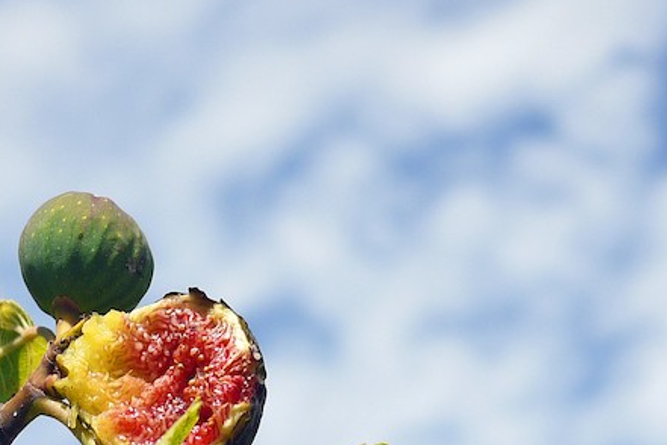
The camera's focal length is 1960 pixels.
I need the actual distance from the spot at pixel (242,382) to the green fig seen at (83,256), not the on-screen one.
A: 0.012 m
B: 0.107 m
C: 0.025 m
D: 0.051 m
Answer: D: 0.051 m
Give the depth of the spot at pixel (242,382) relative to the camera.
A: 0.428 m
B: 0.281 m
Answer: A: 0.428 m
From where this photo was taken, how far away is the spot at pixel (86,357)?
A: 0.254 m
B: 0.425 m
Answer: B: 0.425 m
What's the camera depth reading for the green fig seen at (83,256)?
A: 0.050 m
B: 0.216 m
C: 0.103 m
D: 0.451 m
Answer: D: 0.451 m
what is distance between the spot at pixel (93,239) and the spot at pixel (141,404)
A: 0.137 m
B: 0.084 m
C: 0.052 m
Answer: C: 0.052 m
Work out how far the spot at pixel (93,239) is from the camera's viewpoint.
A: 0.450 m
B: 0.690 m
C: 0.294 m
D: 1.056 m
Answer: A: 0.450 m
